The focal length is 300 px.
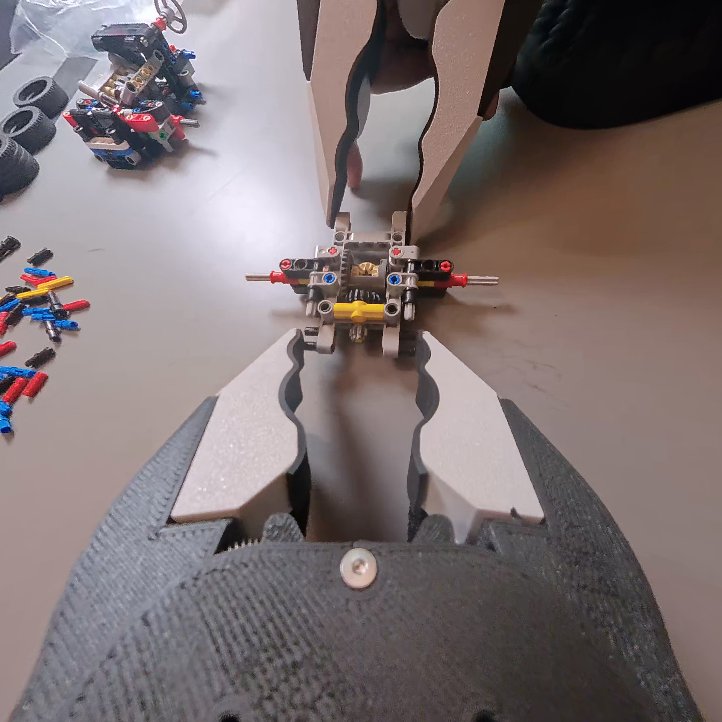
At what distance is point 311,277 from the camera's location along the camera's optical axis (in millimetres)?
150

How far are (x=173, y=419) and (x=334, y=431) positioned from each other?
9.2 cm

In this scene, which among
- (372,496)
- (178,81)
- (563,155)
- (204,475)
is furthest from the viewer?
(178,81)

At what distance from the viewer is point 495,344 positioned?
15.5 centimetres

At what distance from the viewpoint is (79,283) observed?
213 mm

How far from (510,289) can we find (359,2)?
142mm

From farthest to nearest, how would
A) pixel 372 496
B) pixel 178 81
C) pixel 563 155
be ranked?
pixel 178 81
pixel 563 155
pixel 372 496

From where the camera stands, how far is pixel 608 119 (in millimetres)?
186

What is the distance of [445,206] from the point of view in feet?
0.623

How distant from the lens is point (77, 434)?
0.172 metres

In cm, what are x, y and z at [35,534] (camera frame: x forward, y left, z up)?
(15.6, 16.8, -8.9)

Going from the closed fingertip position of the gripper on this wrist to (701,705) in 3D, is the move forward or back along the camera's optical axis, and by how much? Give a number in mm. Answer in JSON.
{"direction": "back", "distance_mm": 51}

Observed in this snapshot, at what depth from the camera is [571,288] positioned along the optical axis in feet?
0.521

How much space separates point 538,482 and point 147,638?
0.248 feet

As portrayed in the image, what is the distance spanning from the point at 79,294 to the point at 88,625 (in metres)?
0.239

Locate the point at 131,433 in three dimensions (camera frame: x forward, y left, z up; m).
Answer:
(0.168, 0.127, -0.040)

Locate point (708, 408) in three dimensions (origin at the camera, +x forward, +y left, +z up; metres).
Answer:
(0.131, -0.150, -0.021)

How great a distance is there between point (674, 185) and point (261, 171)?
259 mm

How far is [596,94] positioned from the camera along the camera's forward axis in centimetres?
18.3

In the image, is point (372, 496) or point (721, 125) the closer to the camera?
point (372, 496)

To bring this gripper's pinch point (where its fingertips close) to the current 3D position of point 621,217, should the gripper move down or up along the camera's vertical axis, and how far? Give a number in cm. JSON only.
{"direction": "up", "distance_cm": 6.5}

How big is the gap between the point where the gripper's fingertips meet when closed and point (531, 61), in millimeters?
218

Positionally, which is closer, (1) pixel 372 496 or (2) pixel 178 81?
(1) pixel 372 496

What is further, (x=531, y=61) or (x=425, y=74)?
(x=531, y=61)

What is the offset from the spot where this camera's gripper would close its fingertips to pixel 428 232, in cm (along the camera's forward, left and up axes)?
(3.2, -4.1, 6.4)

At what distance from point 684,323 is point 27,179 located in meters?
0.476

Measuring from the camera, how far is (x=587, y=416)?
0.138 meters
